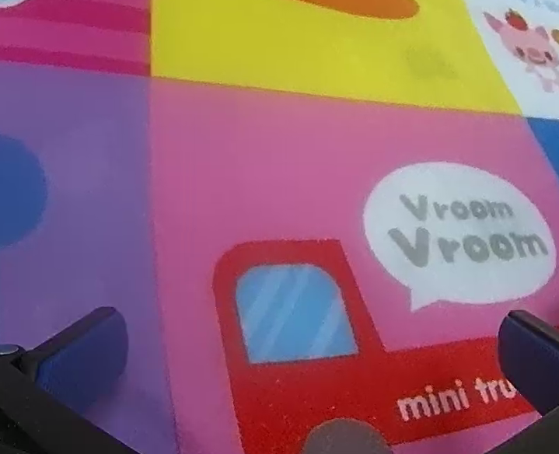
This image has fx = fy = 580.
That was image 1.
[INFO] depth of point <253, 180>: 0.21m
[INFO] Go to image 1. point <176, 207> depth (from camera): 0.20m
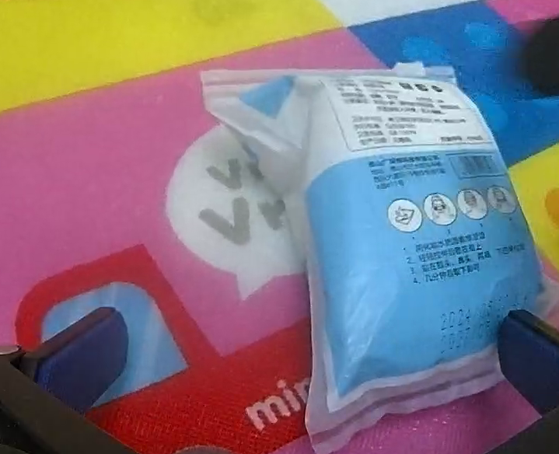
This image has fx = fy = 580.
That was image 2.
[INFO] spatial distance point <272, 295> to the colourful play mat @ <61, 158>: 0.09m
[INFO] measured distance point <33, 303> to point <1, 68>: 0.10m
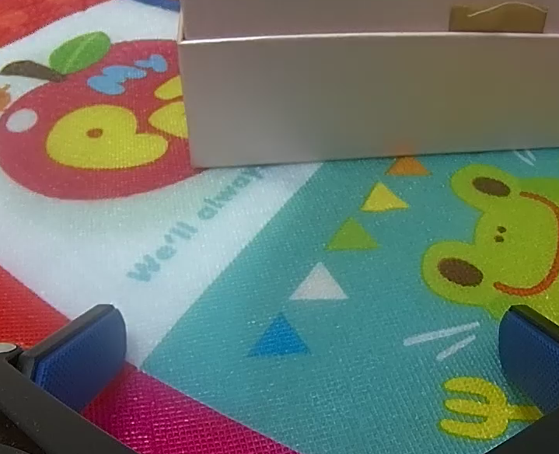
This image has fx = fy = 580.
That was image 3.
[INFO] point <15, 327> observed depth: 0.15m
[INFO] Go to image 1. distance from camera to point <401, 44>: 0.29m
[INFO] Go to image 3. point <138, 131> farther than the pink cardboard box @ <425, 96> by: 0.03m
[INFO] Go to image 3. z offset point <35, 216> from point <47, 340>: 0.08m
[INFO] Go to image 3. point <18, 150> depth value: 0.22m
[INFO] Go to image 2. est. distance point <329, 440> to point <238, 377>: 0.03m
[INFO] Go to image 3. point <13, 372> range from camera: 0.09m
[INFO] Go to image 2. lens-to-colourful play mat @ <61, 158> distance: 0.19m
